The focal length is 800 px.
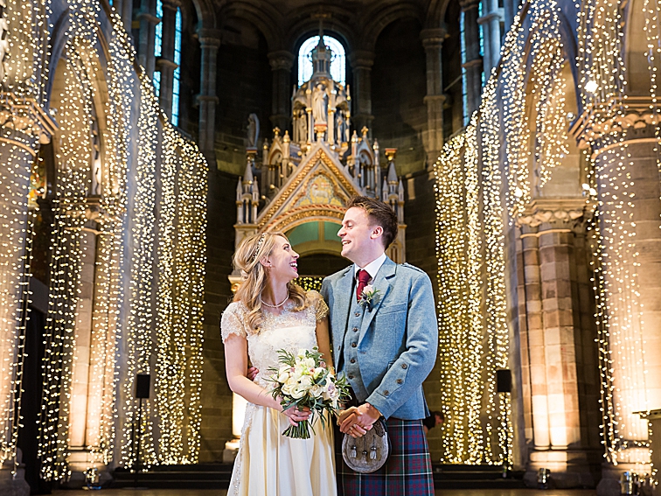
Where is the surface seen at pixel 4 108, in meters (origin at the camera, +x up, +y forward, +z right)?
(1.49, 8.59, -3.48)

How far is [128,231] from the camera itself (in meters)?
13.4

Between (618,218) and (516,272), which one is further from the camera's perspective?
(516,272)

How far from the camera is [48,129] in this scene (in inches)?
361

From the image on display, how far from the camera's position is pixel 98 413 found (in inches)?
481

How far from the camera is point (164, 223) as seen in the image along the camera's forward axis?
51.0 ft

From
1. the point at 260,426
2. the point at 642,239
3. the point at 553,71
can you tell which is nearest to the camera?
the point at 260,426

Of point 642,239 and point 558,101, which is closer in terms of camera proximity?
point 642,239

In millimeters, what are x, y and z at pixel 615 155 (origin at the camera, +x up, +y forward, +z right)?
(995, 8641, 3055)

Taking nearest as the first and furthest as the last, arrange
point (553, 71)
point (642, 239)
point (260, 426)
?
point (260, 426) < point (642, 239) < point (553, 71)

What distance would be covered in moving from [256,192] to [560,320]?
6263 millimetres

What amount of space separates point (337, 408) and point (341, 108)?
46.4 ft

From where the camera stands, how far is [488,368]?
14.1m

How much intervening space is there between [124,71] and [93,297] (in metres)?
3.78

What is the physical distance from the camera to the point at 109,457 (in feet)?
40.4

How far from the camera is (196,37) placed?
19.1 meters

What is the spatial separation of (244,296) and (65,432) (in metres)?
9.54

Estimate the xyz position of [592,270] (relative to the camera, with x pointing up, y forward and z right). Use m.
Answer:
(-0.35, 12.43, 4.04)

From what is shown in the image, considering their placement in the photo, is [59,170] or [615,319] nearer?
[615,319]

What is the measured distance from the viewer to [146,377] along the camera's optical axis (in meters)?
12.6

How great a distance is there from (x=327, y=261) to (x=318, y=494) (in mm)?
14983

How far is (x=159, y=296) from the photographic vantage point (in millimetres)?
15023

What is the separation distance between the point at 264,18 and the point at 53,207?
363 inches
